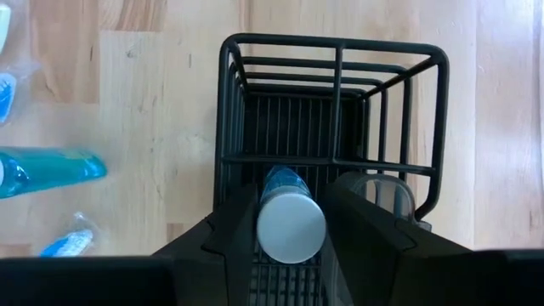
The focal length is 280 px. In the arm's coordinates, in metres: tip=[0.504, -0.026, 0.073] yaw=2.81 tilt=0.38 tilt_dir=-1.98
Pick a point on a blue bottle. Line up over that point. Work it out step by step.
Blue bottle: pixel (291, 223)
Spot straight below the gripper: (297, 197)
Offset right in the picture: about -0.005 m
Offset up in the picture: about -0.005 m
Picture right, in the arm's axes = (cos(yaw), sin(yaw)) = (cos(2.81), sin(2.81)) = (-0.946, 0.326)
Picture up, in the arm's axes = (-sin(yaw), cos(yaw)) = (-0.326, -0.946)
Move = offset right * picture right + offset up * picture up = -0.005 * (-0.946, 0.326) + (-0.005) * (-0.326, -0.946) = (0.006, 0.003) m
Target = tip + move = (0.504, -0.026) + (0.006, 0.003) = (0.510, -0.023) m
Length of the move = sqrt(0.006^2 + 0.003^2) = 0.007 m
Lined up before moving (within 0.02 m)? 0.007 < 0.02, so yes
